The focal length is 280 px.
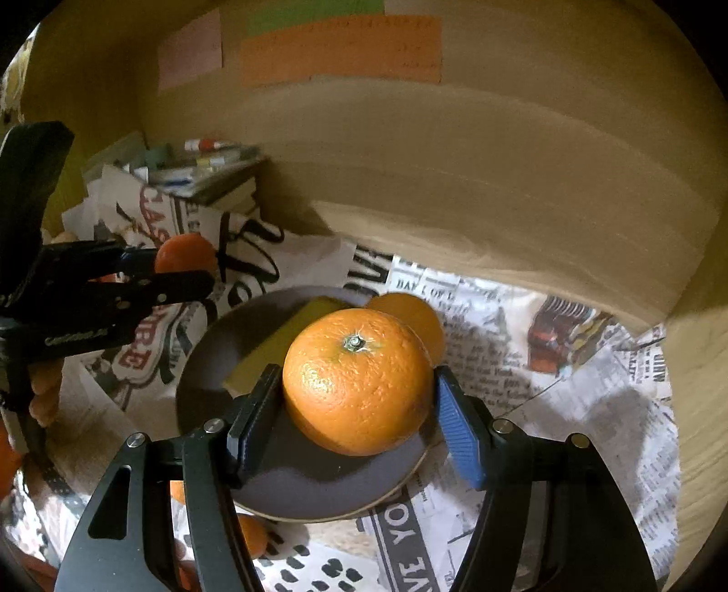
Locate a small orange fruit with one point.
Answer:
(253, 535)

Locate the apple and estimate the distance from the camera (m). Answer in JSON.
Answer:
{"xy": [185, 253], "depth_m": 0.152}

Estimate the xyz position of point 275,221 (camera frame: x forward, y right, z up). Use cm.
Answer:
(33.5, -10.3, 10.2)

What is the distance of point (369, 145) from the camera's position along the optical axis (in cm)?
23.0

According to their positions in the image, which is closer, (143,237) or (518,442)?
(518,442)

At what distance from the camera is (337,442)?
3.71 inches

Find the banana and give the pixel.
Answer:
(282, 342)

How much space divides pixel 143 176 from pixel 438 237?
31.7 centimetres

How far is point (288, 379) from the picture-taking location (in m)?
0.101

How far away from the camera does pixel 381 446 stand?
0.312 ft

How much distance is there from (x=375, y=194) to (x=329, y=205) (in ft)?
0.186

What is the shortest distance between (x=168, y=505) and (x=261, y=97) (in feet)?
1.080

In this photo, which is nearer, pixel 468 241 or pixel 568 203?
pixel 568 203

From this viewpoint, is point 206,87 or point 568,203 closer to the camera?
point 568,203

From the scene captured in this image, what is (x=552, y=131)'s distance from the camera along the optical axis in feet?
0.490

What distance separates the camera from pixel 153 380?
20.2 centimetres

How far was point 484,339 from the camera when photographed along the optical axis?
0.813 feet

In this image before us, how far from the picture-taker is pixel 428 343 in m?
0.169

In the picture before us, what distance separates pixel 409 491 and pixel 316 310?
5.78 inches

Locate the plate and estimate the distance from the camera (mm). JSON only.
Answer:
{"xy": [296, 483], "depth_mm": 146}

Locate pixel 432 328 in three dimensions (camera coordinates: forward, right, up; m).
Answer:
(0.173, 0.048, -0.016)
